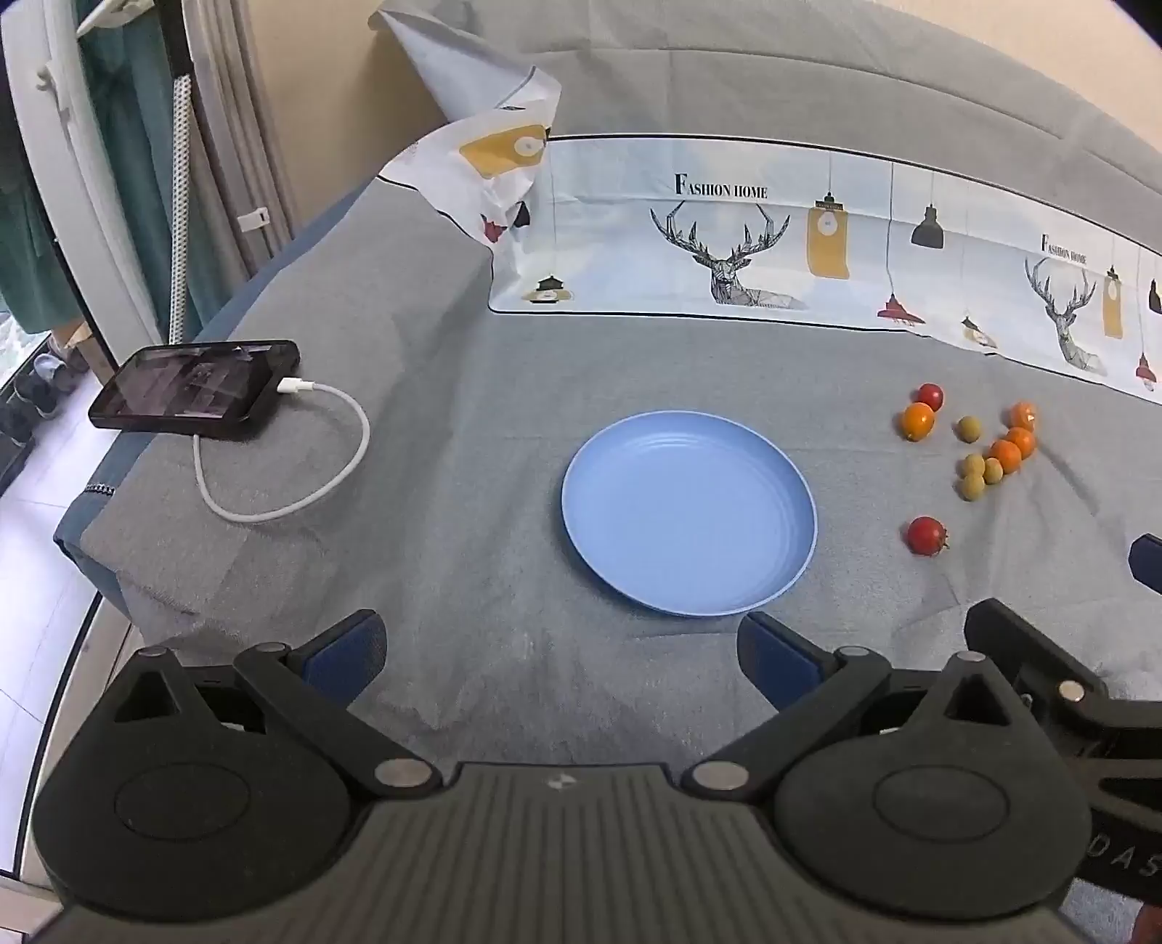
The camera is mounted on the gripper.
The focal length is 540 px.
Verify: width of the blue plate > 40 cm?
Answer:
No
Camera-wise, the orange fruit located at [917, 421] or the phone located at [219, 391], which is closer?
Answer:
phone
